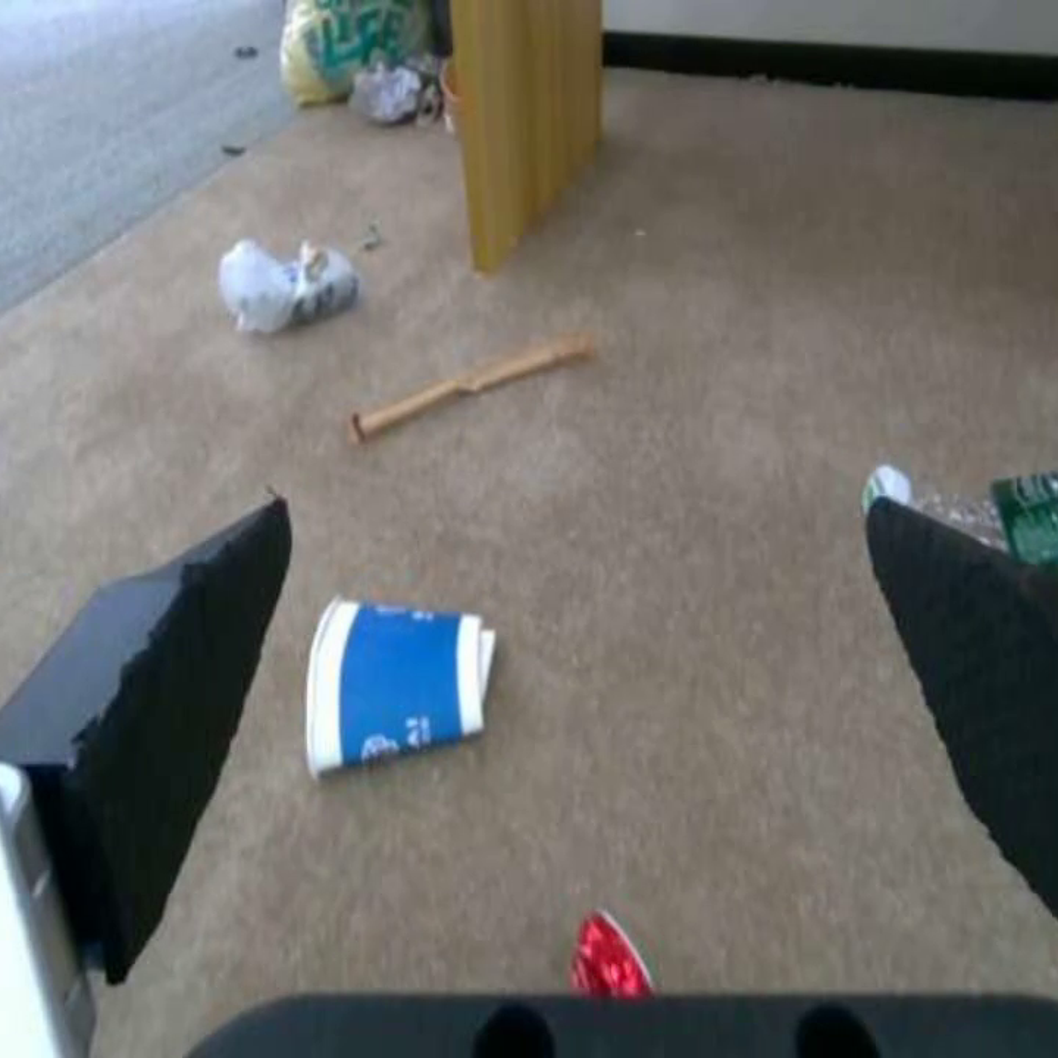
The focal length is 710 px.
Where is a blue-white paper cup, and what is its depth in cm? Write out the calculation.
Position in the image: (398, 678)
Edge pixels: (308, 684), (483, 705)
Apparent span = sqrt((483 - 308)**2 + (705 - 684)**2) = 176 px
Real span ~ 11.8 cm
Distance from the camera = focal length * real span / apparent span = 710 * 11.8 / 176 = 47.6 cm
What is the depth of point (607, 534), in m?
0.573
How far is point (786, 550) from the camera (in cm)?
54.6
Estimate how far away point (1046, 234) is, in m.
0.804
